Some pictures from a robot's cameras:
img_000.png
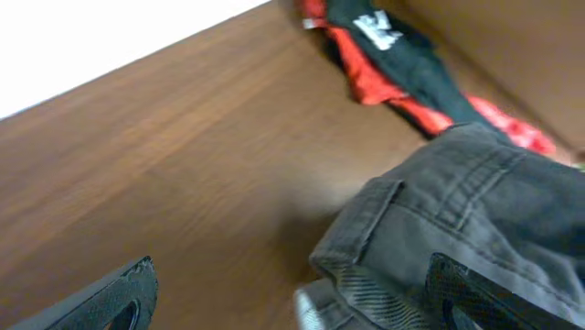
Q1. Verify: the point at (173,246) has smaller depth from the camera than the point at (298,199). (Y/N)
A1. Y.

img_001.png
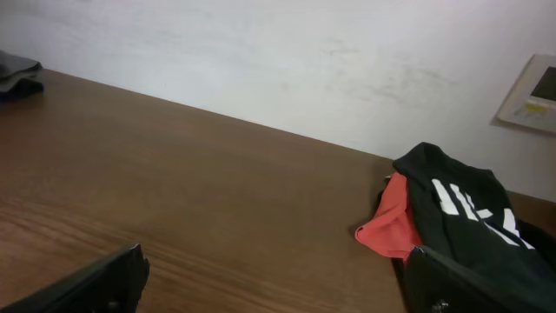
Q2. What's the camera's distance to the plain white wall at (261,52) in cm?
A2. It's 56.7 centimeters away.

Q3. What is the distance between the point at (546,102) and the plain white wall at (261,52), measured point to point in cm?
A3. The distance is about 53.3 centimeters.

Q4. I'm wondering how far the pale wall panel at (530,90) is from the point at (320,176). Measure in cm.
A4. Somewhere around 41.0 centimeters.

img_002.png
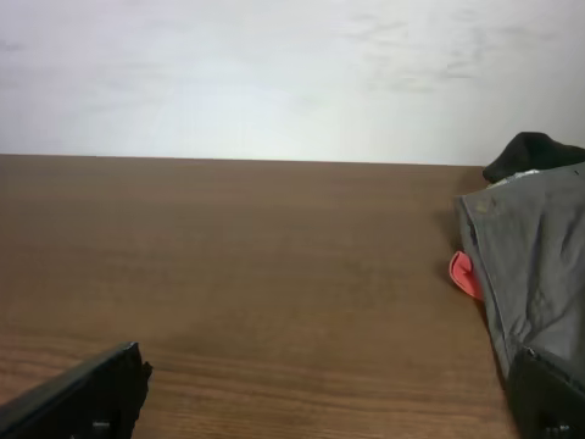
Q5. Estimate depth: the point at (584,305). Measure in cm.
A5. I'd estimate 27.4 centimeters.

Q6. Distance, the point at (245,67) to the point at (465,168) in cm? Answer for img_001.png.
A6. Approximately 45.6 centimeters.

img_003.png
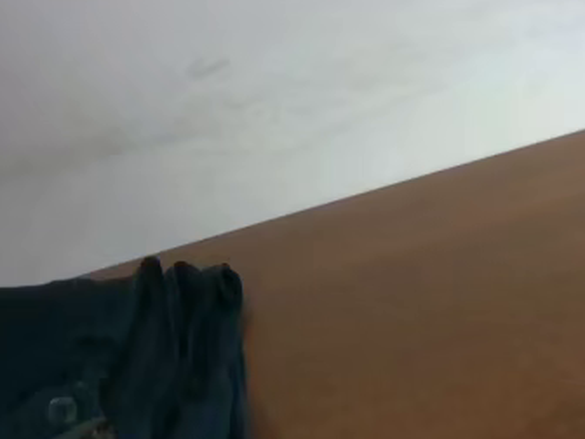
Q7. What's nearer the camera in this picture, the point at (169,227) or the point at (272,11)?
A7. The point at (272,11) is closer.

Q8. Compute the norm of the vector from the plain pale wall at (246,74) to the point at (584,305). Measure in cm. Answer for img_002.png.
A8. Roughly 49.9 centimeters in a straight line.

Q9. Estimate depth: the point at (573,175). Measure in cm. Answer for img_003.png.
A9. About 52.2 centimeters from the camera.

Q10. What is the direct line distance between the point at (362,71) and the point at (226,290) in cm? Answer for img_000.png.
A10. About 45.3 centimeters apart.

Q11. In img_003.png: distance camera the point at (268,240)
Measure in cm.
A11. It's roughly 58.8 centimeters from the lens.

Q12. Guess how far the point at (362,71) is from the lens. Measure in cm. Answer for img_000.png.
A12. The point at (362,71) sits about 57.4 centimeters away.

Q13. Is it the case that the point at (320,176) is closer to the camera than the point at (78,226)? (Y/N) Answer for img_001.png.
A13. N.

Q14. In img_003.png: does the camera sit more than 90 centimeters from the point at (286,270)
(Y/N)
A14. N.

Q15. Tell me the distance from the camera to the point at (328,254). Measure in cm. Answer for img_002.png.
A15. The point at (328,254) sits about 41.9 centimeters away.

